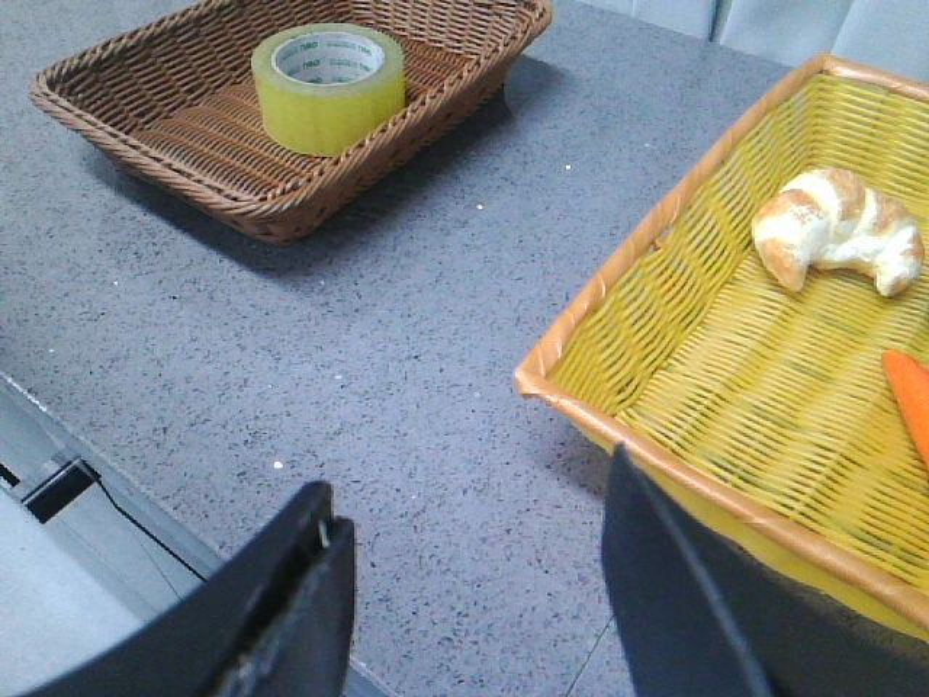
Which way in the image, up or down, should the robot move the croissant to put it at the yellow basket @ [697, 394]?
Down.
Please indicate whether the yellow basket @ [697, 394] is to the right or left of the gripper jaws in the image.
Right.
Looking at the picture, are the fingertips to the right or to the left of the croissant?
Left.
